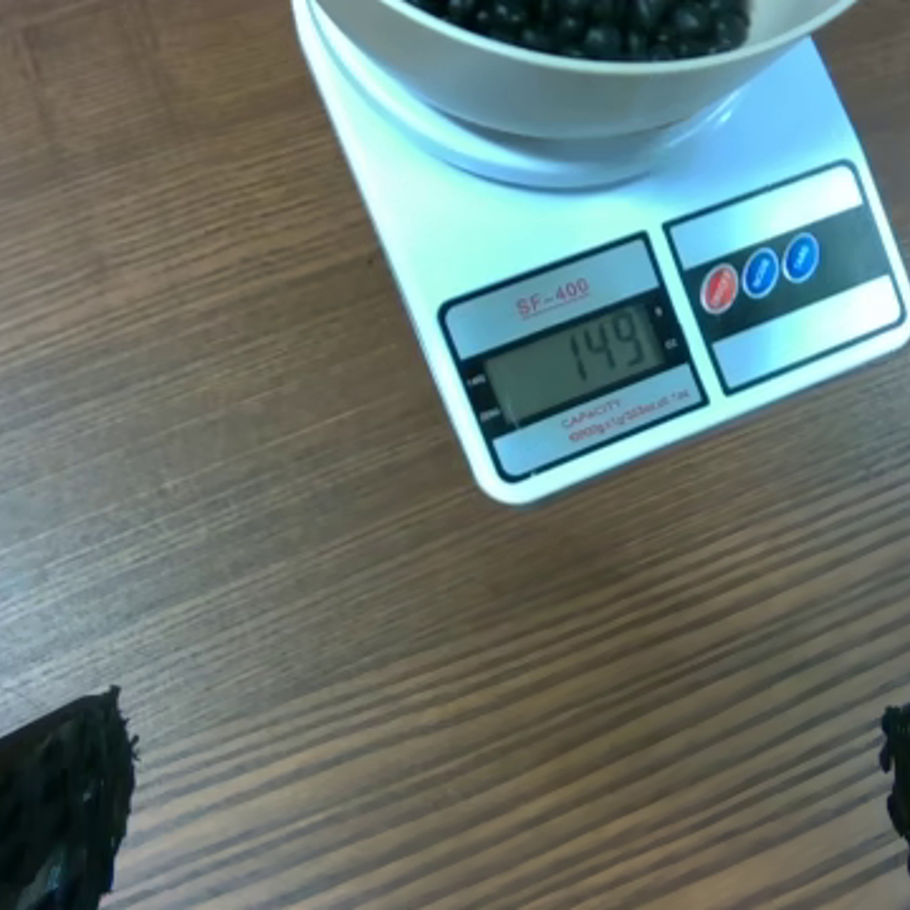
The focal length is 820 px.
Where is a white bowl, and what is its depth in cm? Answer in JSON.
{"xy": [504, 87], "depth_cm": 17.4}
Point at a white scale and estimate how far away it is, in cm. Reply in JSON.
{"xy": [648, 302], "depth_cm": 24.4}
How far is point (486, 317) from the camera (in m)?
0.235
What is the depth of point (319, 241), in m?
0.253
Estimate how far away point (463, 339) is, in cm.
23.4
